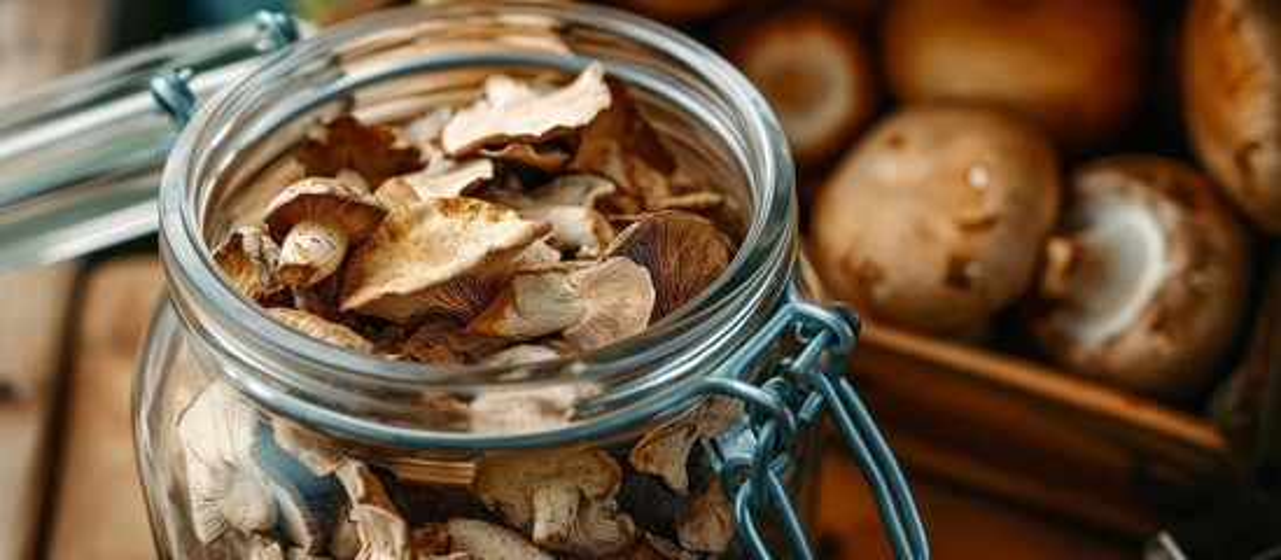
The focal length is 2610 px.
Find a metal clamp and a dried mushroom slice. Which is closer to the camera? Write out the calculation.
Metal clamp: pixel (178, 80), depth: about 44.4 cm
Dried mushroom slice: pixel (437, 260), depth: about 39.1 cm
Compare the depths: 39.1 < 44.4
Closer: dried mushroom slice
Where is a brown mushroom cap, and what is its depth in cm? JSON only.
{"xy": [936, 215], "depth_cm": 52.8}
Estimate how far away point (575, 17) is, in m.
0.442
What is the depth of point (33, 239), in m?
0.471
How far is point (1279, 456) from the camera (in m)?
0.502
